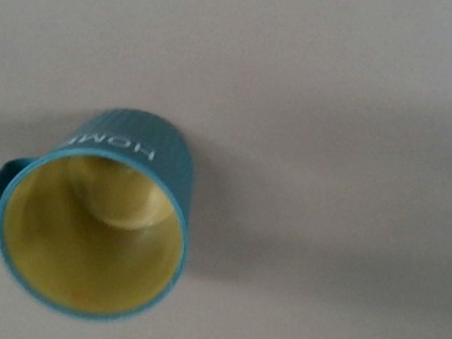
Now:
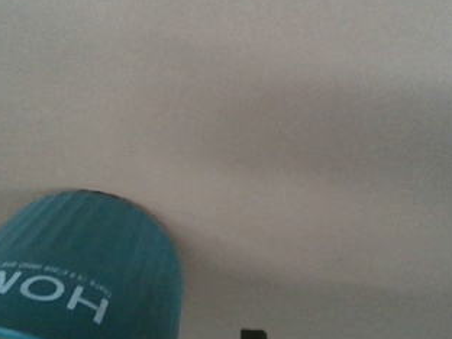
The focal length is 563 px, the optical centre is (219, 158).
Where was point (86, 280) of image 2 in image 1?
[141, 141]
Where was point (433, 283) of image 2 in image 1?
[361, 172]
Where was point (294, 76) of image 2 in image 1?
[266, 32]
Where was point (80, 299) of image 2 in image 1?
[140, 148]
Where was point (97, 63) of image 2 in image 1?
[140, 24]
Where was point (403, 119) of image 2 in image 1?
[336, 60]
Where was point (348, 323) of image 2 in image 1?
[305, 200]
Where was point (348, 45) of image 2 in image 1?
[300, 12]
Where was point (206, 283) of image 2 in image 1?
[210, 172]
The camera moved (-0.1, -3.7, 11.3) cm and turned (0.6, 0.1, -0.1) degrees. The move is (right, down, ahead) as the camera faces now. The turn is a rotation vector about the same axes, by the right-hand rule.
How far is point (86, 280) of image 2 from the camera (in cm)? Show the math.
Match in image 1: (141, 141)
Lens distortion: small
Corrected for the turn = (141, 141) rotated by (-0.6, -0.1, 0.1) degrees = (140, 147)
Parallax in y = 147 − 280 = -133 px
Pixels from centre = 147 − 158 = -11 px
Depth = (focal length × move down − pixels from centre × move ahead) ÷ parallax = (563 × (-3.7) − (-11) × 11.3) ÷ (-133) = (-2083.1 − (-124.3)) ÷ (-133) = -1958.8 ÷ (-133) = 14.7 cm
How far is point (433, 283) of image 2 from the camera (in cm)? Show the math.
Match in image 1: (361, 172)
Lens distortion: small
Corrected for the turn = (361, 172) rotated by (-0.6, -0.1, 0.1) degrees = (360, 178)
Parallax in y = 178 − 283 = -105 px
Pixels from centre = 178 − 158 = 20 px
Depth = (focal length × move down − pixels from centre × move ahead) ÷ parallax = (563 × (-3.7) − 20 × 11.3) ÷ (-105) = (-2083.1 − 226) ÷ (-105) = -2309.1 ÷ (-105) = 22.0 cm
